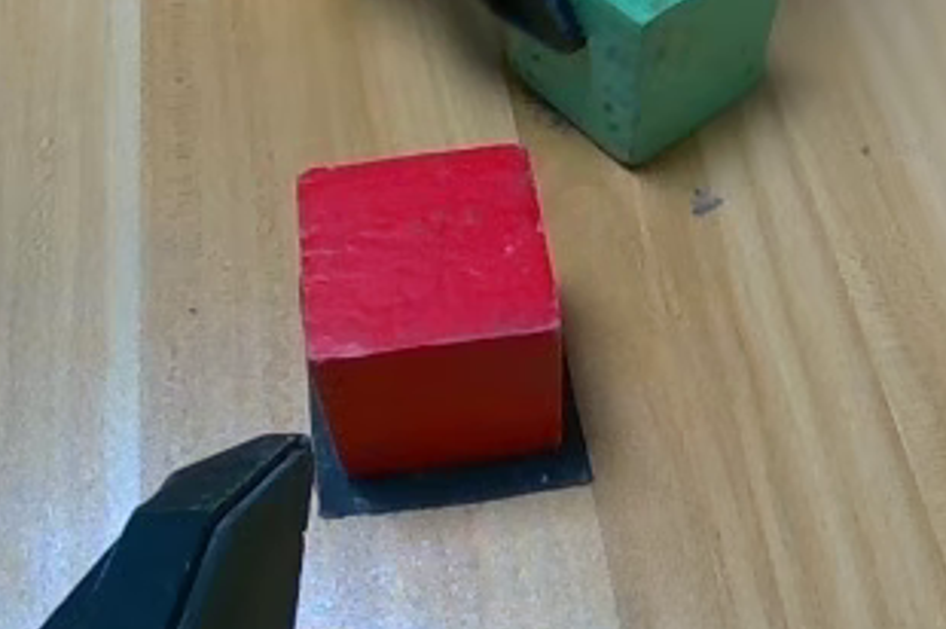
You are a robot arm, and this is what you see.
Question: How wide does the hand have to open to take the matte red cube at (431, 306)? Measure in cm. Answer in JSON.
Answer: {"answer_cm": 3.8}

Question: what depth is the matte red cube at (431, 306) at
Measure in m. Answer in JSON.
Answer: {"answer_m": 0.182}

